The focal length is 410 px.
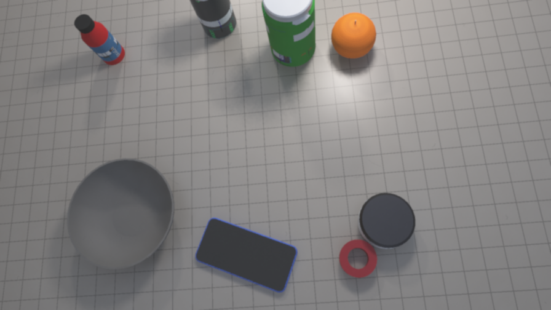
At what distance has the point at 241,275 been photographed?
25.70 inches

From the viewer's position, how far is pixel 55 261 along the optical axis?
0.700 metres

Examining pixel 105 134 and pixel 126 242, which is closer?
pixel 126 242

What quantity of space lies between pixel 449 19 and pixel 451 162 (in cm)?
27.0

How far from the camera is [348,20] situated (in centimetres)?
68.8

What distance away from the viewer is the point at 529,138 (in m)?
0.673

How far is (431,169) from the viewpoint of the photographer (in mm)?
676

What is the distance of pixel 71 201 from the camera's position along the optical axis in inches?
26.53

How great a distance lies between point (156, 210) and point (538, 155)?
25.23 inches

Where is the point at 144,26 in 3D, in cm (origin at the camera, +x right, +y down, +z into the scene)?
(-26.1, -25.7, 81.3)

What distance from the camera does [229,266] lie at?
2.161ft

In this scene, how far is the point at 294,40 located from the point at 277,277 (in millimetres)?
382

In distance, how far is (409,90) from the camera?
717mm

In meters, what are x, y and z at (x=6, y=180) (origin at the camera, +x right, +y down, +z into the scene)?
(-0.496, 0.047, 0.751)

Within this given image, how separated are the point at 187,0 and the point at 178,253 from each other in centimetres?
49.5

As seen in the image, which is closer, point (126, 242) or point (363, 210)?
point (363, 210)

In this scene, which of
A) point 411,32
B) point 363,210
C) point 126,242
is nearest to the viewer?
point 363,210

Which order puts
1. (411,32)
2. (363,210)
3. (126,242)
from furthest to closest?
(411,32), (126,242), (363,210)

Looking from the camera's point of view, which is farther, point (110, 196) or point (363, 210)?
point (110, 196)

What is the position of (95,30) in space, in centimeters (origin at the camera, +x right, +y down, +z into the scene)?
(-31.3, -21.7, 71.0)

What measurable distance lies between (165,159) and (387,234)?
40.1 cm

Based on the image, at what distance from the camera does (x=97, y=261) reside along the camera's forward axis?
0.650 metres

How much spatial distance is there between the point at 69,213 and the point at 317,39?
52.9 cm
